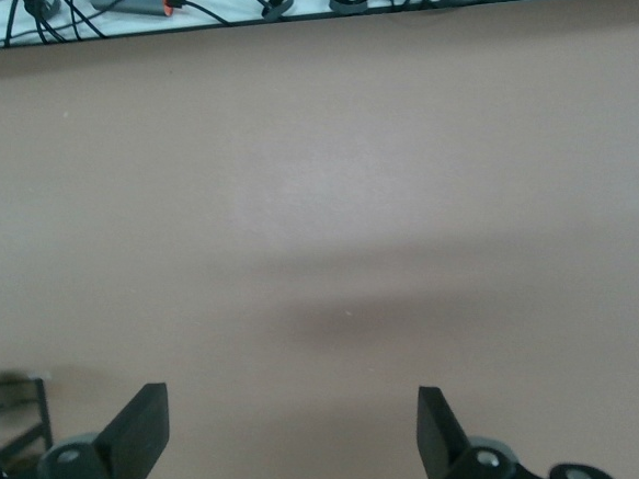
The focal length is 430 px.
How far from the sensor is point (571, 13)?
504mm

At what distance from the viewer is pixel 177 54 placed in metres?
0.54

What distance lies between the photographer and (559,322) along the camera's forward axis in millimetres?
531

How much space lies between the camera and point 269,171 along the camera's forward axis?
0.54m

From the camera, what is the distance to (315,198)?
0.54 m

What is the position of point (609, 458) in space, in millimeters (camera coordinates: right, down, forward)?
(376, 284, 539)

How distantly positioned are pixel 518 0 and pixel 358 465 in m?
0.62

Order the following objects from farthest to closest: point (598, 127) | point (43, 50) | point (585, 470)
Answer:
point (43, 50), point (598, 127), point (585, 470)

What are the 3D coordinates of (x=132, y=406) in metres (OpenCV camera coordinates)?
(-0.058, 0.051, 0.131)

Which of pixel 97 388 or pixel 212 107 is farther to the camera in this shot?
pixel 97 388

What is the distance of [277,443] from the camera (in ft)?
1.85

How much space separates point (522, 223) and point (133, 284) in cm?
50.8

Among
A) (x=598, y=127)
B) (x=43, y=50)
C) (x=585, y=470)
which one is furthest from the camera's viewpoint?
(x=43, y=50)

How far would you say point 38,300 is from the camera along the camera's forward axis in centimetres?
57.3

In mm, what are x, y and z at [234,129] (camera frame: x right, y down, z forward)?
(-109, -139, 540)

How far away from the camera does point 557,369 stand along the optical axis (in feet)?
1.75

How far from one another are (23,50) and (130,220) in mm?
259

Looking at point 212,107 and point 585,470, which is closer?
point 585,470

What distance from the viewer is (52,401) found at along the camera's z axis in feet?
1.91

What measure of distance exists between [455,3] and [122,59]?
421 millimetres

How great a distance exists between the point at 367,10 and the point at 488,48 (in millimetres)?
155

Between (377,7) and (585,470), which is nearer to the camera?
(585,470)

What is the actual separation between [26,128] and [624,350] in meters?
0.82
